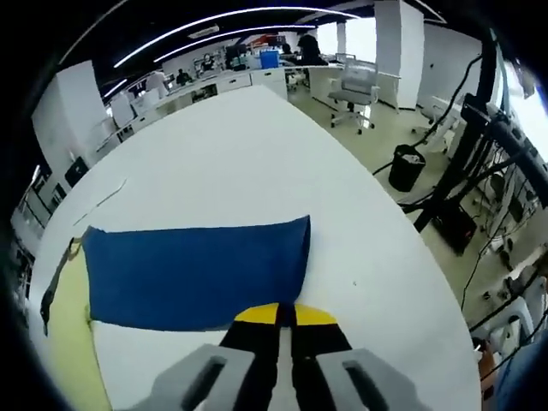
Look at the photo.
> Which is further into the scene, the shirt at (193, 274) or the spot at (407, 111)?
The spot at (407, 111)
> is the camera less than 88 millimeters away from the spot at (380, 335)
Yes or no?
No
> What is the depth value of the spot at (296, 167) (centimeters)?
25.0 centimeters
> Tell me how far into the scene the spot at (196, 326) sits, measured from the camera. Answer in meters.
0.129 meters
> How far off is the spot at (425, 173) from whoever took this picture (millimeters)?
1333 millimeters
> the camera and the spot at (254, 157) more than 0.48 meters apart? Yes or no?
No
